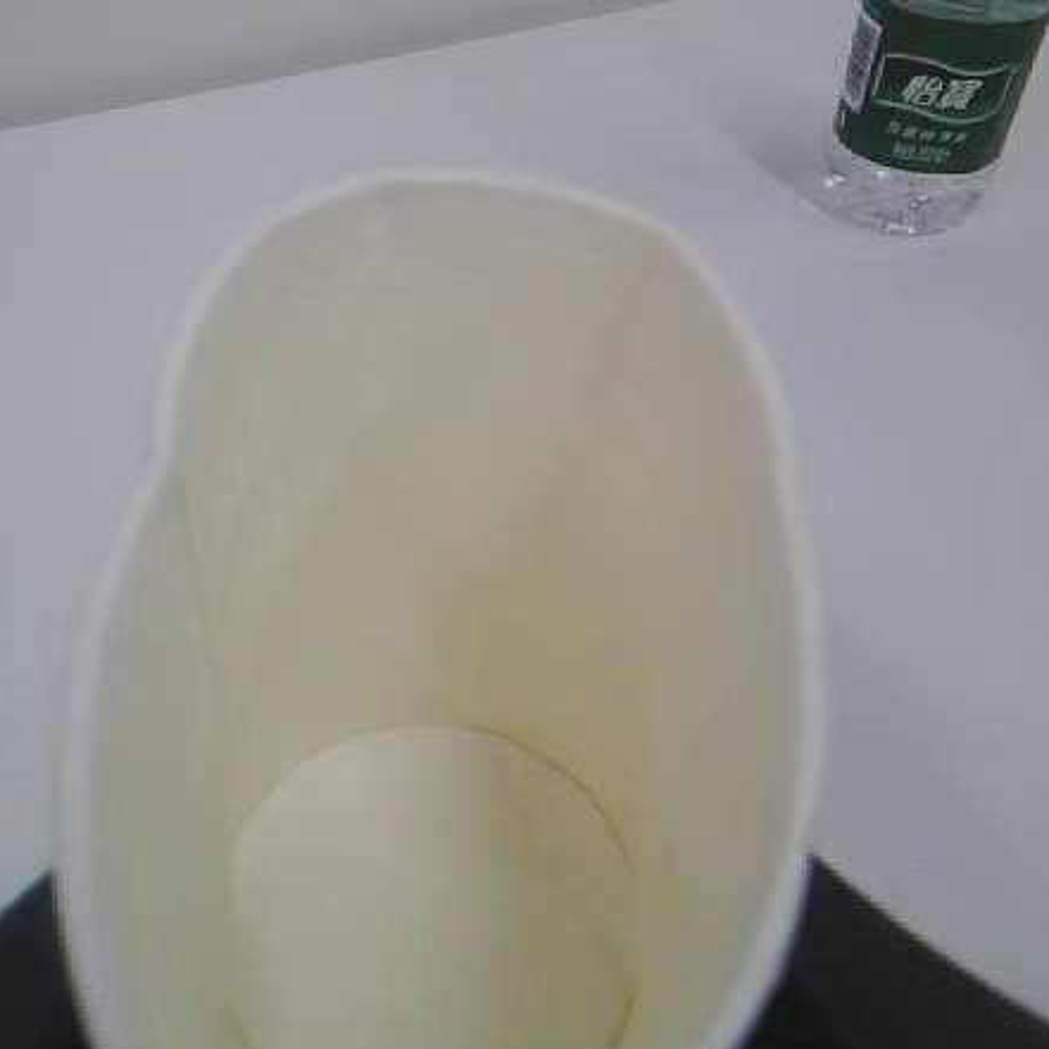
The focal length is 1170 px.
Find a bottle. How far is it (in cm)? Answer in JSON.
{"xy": [926, 108], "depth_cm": 40.0}
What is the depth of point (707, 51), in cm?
53.6
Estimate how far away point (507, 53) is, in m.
0.536
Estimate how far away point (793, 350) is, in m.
0.384
